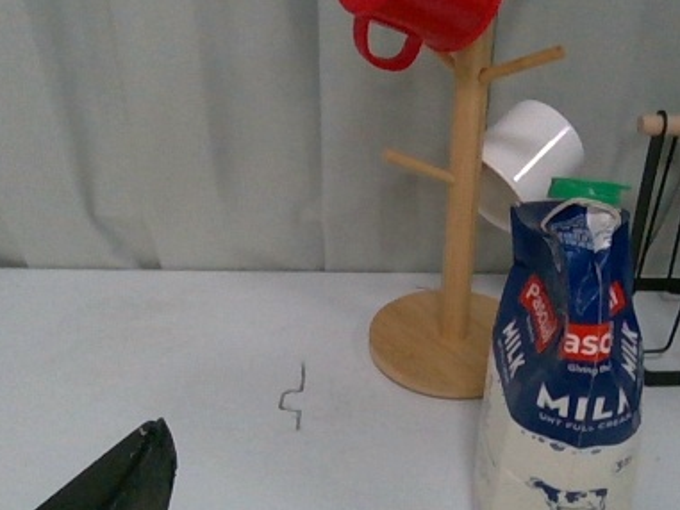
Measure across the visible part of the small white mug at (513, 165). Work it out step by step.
True size ≈ 7.7 cm
Edge pixels: (480, 195), (567, 120)
Size in the image = √((567 - 480)² + (195 - 120)²) = 115 px
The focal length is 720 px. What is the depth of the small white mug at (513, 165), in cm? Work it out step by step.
Depth = focal length × true size / size in the image = 720 × 7.7 / 115 = 48.2 cm
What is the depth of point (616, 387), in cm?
29.2
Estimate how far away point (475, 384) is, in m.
0.49
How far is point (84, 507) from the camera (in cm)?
7.9
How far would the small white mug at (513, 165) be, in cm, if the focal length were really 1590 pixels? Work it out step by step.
Depth = focal length × true size / size in the image = 1590 × 7.7 / 115 = 106.5 cm
